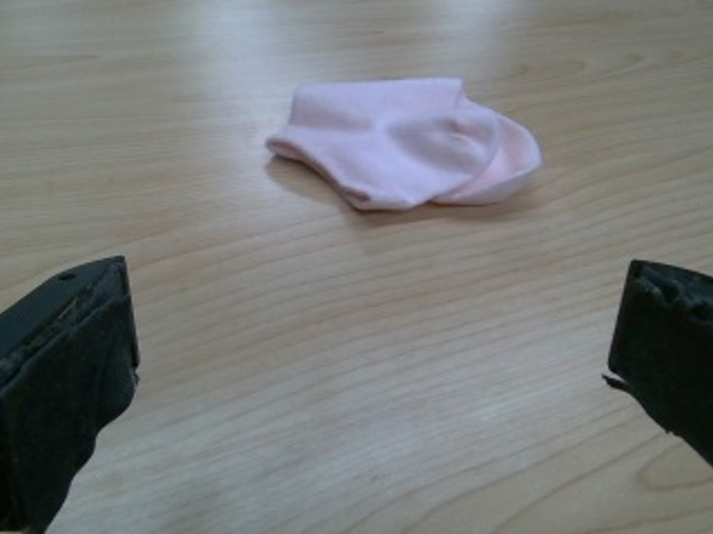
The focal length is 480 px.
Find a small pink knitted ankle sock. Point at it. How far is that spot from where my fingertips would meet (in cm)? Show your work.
Where the fingertips would meet: pixel (367, 294), depth ≈ 11.2 cm
Small pink knitted ankle sock: pixel (404, 143), depth ≈ 21.1 cm
Forward = object depth − fingertip depth = 21.1 − 11.2 = 9.9 cm
Right of the fingertips ≈ 2.6 cm
Down from the fingertips ≈ -6.0 cm
Total distance = √(forward² + right² + down²) = √(9.9² + 2.6² + (-6.0)²) = 11.9 cm
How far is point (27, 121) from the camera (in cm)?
21.7
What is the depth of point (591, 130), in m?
0.255
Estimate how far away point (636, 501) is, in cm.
12.9
